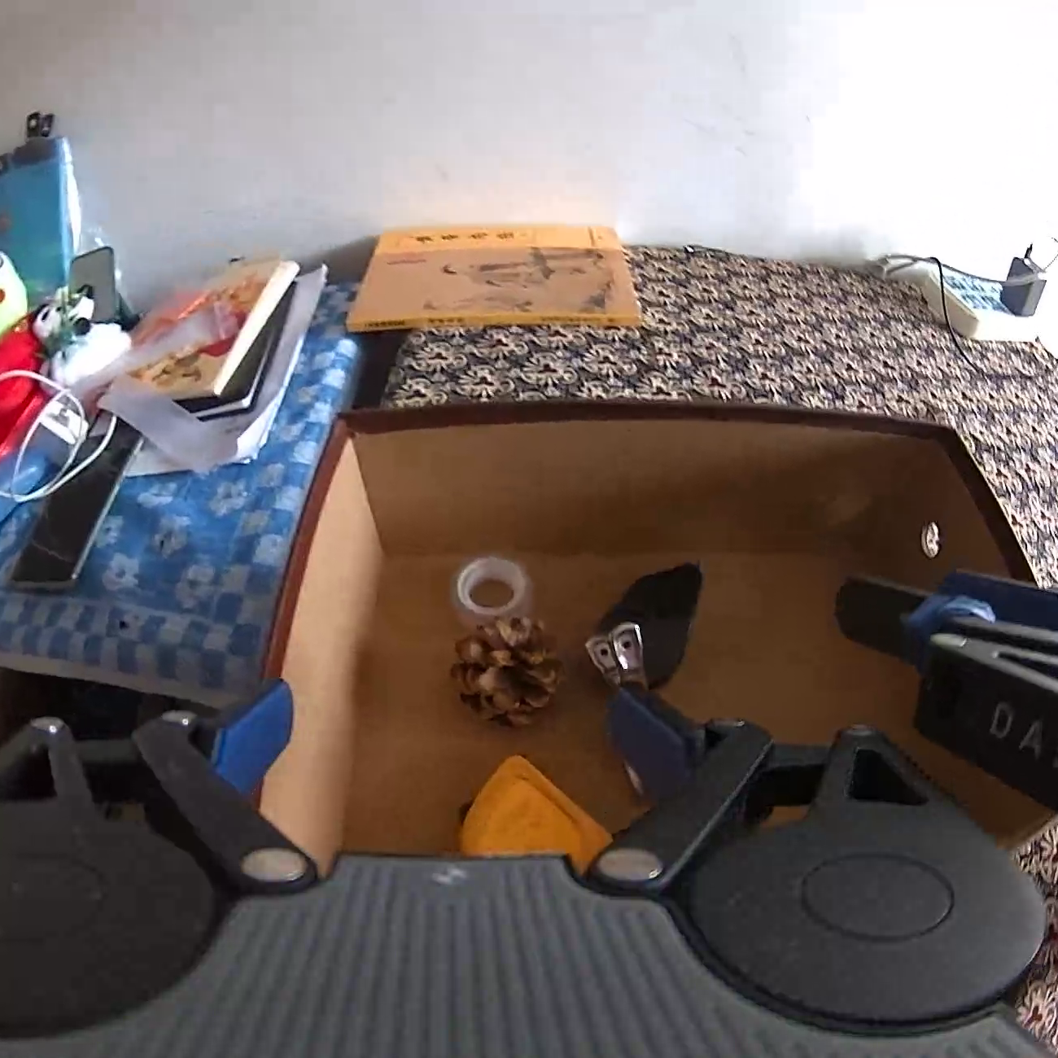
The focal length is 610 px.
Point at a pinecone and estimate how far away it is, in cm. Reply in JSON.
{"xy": [505, 674], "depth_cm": 26.1}
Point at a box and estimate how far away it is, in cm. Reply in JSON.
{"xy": [785, 501], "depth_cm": 28.4}
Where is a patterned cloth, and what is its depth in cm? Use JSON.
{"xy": [731, 328], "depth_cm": 46.1}
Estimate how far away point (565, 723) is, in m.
0.273
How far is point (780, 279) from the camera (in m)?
0.512
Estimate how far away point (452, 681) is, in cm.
29.3
